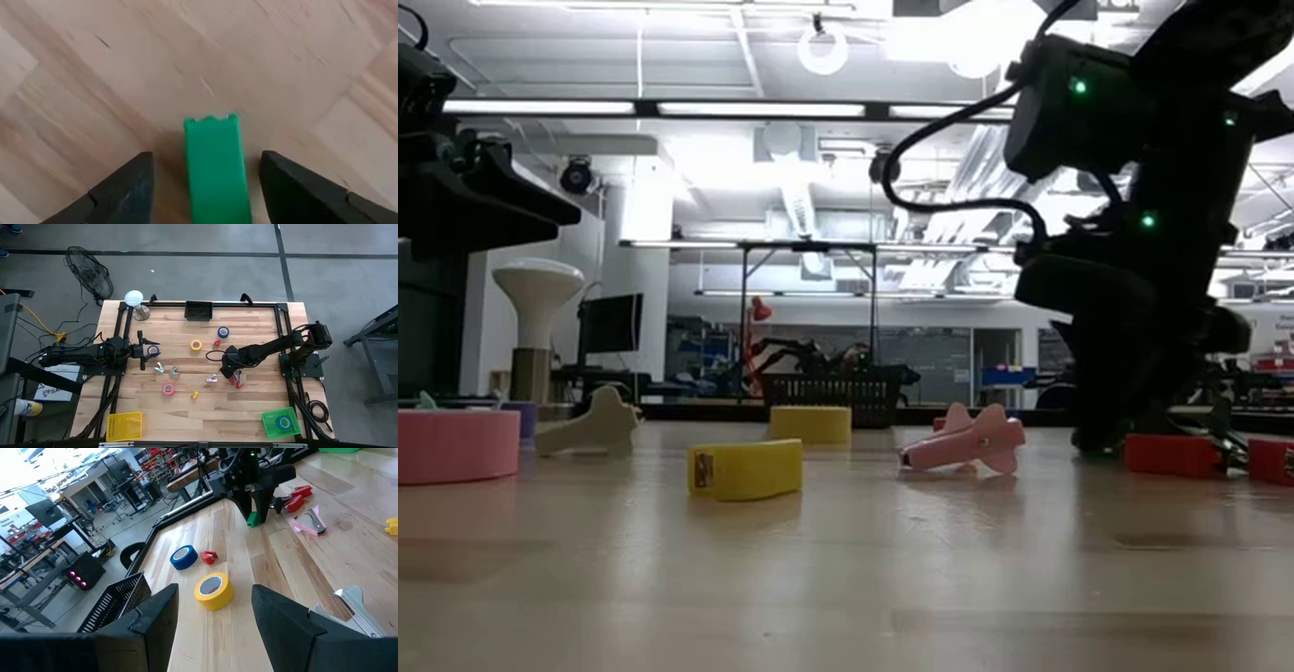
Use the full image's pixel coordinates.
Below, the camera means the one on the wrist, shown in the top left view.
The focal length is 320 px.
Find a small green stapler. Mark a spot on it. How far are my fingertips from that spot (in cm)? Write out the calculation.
Where the fingertips would meet: at (211, 165), depth ≈ 10.9 cm
Small green stapler: at (216, 177), depth ≈ 9.5 cm
Ahead = object depth - fingertip depth = 9.5 - 10.9 = -1.4 cm
Right of the fingertips ≈ 0.0 cm
Down from the fingertips ≈ 0.1 cm
Total distance = √(ahead² + right² + down²) = √((-1.4)² + 0.0² + 0.1²) = 1.4 cm
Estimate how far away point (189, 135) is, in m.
0.10
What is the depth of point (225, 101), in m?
0.11
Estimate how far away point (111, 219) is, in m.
0.06
